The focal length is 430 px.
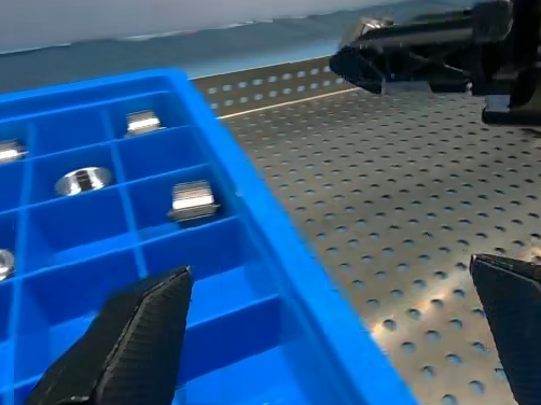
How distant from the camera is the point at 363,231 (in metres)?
0.267

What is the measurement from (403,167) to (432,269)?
10.7 centimetres

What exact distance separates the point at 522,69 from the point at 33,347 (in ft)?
0.698

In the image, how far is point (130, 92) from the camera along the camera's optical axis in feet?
1.028

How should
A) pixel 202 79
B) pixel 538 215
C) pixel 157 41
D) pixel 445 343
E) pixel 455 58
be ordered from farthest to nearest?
pixel 157 41, pixel 202 79, pixel 538 215, pixel 445 343, pixel 455 58

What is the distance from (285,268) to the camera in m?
0.162

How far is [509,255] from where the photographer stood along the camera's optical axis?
25.1cm

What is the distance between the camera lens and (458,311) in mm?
220

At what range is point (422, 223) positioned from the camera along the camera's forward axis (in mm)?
275

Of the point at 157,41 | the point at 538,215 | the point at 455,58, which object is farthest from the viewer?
the point at 157,41

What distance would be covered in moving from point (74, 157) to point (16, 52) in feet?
1.246

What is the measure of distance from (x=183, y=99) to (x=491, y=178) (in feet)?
0.759

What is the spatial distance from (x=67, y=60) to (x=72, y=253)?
0.370 m

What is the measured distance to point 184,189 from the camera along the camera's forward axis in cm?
23.7

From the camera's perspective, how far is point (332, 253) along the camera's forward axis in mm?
248

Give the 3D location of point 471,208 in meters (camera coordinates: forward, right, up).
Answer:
(0.287, 0.139, -0.004)

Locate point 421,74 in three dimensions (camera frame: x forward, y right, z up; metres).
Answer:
(0.176, 0.063, 0.053)

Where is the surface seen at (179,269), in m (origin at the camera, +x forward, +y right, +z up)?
(0.098, -0.021, -0.015)

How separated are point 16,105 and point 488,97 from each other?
280 millimetres

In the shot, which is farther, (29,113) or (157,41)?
(157,41)

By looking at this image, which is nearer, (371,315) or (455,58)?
(455,58)

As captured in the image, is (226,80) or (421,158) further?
(226,80)

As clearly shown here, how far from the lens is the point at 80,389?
6.0cm
